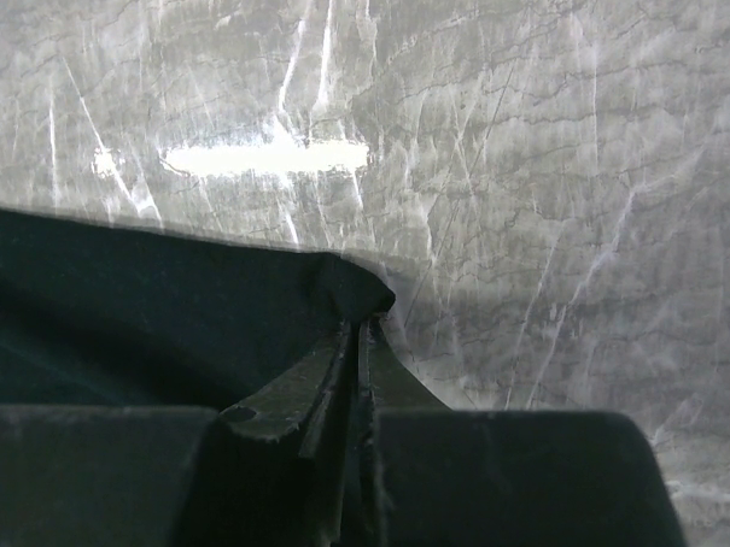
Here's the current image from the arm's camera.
1. depth of the surface at column 373, row 199
14.2 cm
2. Which sits further from the lens, the surface at column 428, row 17 or the surface at column 182, row 419?
the surface at column 428, row 17
3. Camera distance of the surface at column 192, row 105?
15.4 cm
4. What's the spatial distance between the surface at column 428, row 17 and the surface at column 500, row 263?
6.9 cm
5. Tell me the distance between the camera and the surface at column 500, row 263.
13.4 cm
6. Give the depth of the surface at column 396, row 168 relative to the camera.
13.7 cm
7. please estimate depth for the surface at column 276, row 34
13.9 cm
